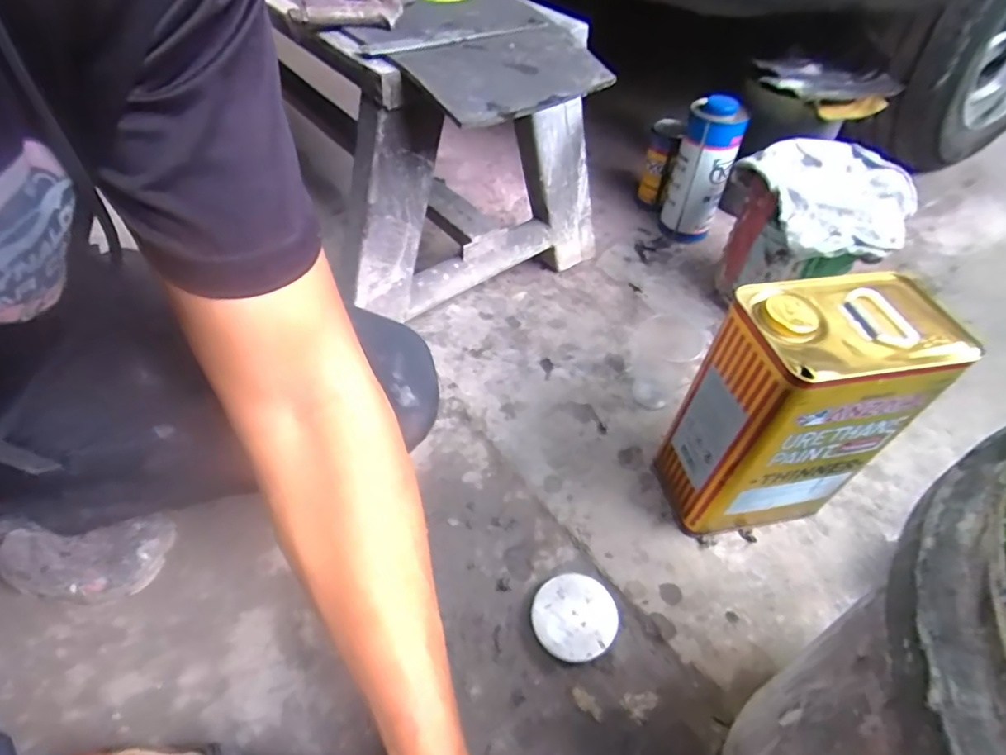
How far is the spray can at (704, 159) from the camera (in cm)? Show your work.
Edge pixels: (727, 94), (674, 238)
True size ≈ 24.2 cm
Size in the image = √((727 − 674)² + (238 − 94)²) = 153 px
Focal length ≈ 540 px
Distance from the camera = focal length × true size / size in the image = 540 × 24.2 / 153 = 85.4 cm
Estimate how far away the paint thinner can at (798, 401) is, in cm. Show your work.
Edge pixels: (676, 517), (922, 287)
True size ≈ 32.2 cm
Size in the image = √((922 − 676)² + (517 − 287)²) = 337 px
Distance from the camera = focal length × true size / size in the image = 540 × 32.2 / 337 = 51.6 cm
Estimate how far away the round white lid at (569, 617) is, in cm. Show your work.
Edge pixels: (574, 572), (574, 663)
True size ≈ 8.6 cm
Size in the image = 663 − 572 = 91 px
Distance from the camera = focal length × true size / size in the image = 540 × 8.6 / 91 = 51.0 cm
